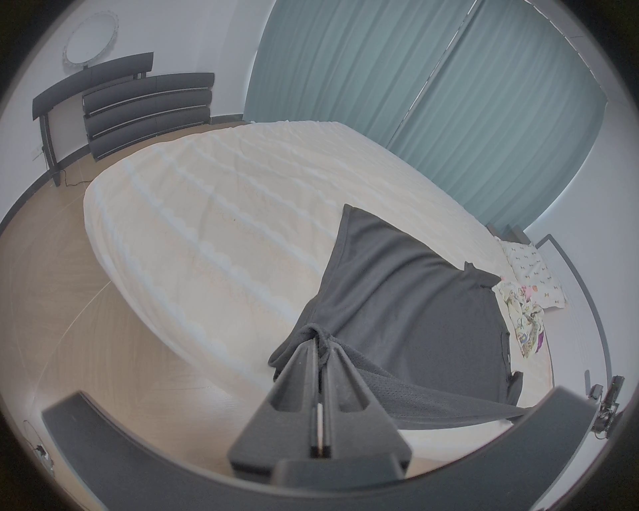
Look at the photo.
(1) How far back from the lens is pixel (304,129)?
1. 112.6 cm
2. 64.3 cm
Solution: 2
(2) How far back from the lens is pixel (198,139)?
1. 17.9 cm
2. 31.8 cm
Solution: 2
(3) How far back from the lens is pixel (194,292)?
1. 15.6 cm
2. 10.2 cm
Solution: 1
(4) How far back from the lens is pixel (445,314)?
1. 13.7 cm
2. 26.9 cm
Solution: 2
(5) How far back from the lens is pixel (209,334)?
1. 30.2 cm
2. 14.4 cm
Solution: 2
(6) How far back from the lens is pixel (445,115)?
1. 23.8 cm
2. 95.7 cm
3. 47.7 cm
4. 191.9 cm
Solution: 2
